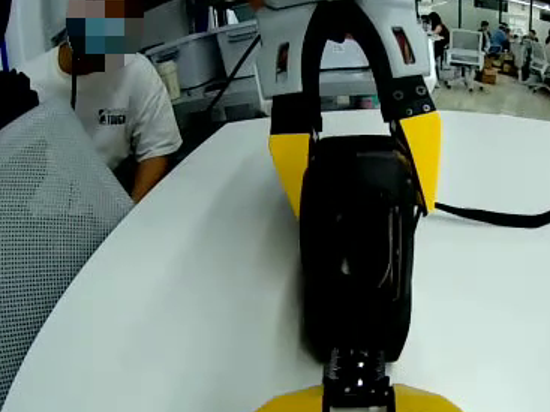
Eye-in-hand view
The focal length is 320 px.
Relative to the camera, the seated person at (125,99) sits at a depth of 0.836 metres.
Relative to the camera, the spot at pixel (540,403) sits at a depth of 0.080 metres.
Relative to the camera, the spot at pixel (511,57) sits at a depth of 3.769 metres.
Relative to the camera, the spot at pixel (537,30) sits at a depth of 3.560 metres.
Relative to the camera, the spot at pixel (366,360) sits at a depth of 0.114 metres.
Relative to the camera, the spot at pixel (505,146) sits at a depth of 0.297 metres.
